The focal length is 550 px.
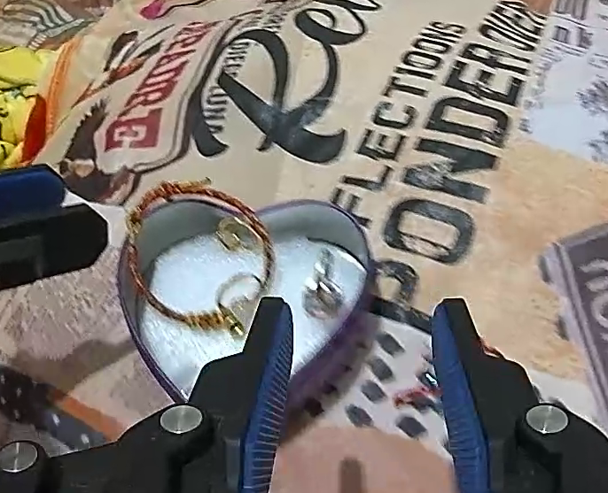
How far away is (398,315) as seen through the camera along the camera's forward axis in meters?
0.225

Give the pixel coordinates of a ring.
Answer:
(323, 291)

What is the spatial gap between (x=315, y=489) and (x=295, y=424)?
0.027 m

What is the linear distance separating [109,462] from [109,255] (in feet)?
0.625

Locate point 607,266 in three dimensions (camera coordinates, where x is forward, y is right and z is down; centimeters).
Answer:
(21.3, 13.1, 1.2)

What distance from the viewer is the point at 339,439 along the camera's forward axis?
198mm

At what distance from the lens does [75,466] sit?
0.256ft

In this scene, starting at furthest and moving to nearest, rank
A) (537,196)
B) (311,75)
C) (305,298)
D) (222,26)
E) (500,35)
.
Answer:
(222,26)
(500,35)
(311,75)
(537,196)
(305,298)

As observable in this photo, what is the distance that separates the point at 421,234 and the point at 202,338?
0.107 metres

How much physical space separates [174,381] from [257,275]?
0.055 meters

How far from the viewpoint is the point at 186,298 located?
21.4 cm

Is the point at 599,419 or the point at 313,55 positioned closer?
the point at 599,419

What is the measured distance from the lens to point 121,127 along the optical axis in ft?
1.011

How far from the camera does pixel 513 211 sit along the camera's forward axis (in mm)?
232

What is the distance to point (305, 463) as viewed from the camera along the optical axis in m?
0.193

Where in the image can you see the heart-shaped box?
(248, 296)

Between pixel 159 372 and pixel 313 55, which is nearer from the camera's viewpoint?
pixel 159 372

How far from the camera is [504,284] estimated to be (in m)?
0.222

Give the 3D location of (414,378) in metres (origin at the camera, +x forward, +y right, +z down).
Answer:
(0.210, 0.043, 0.053)
